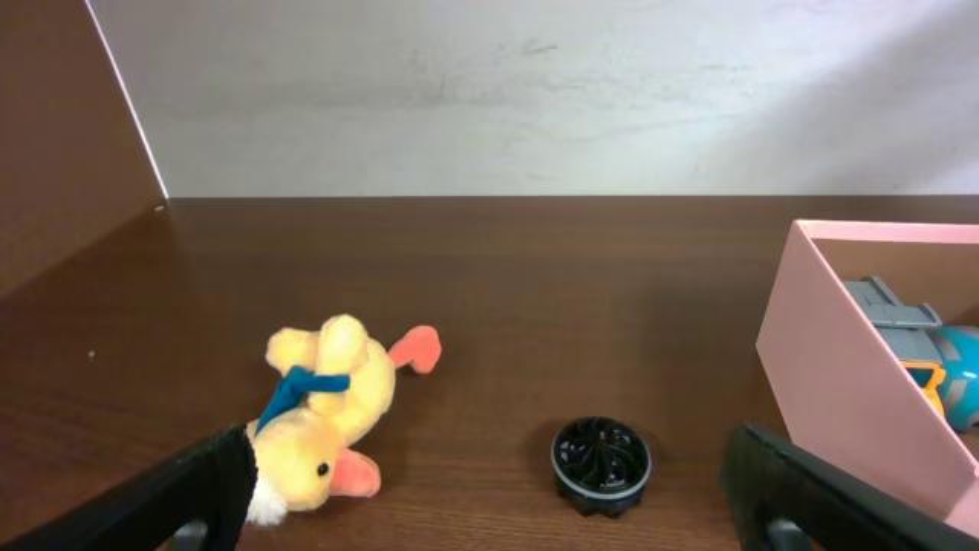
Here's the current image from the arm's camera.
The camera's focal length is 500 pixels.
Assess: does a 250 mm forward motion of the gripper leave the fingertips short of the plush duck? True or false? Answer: false
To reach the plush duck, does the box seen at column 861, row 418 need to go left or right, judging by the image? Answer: left
